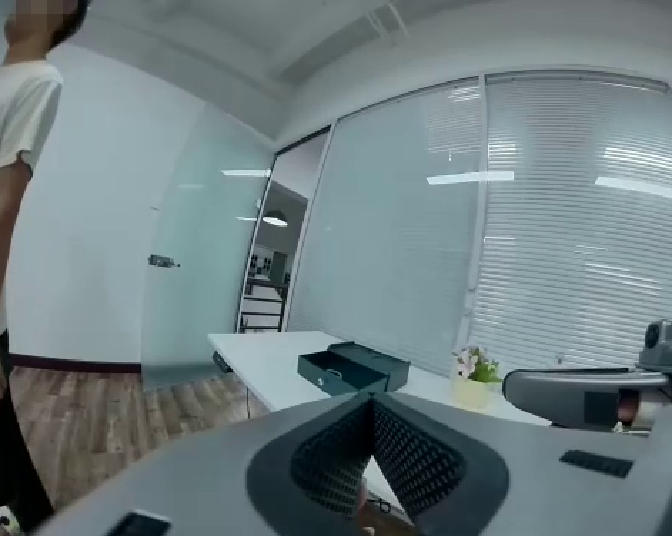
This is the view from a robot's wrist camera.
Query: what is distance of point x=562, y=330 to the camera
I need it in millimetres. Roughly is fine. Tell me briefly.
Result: 479 mm.
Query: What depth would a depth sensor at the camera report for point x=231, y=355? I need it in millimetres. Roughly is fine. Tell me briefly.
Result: Looks like 668 mm.
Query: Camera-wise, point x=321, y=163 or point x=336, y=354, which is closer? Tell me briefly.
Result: Looks like point x=336, y=354.
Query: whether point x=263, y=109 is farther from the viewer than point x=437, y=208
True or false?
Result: true
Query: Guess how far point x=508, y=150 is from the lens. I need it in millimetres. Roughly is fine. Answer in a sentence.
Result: The camera is 729 mm from point x=508, y=150.
